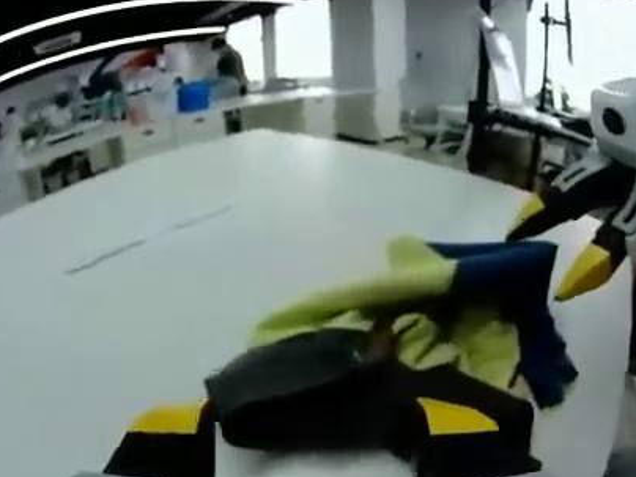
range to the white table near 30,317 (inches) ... 11.2
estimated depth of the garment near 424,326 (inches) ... 9.0
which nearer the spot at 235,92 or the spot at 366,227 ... spot at 366,227
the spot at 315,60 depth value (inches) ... 186.5
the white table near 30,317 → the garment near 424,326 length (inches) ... 17.0
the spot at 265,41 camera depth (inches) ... 203.6
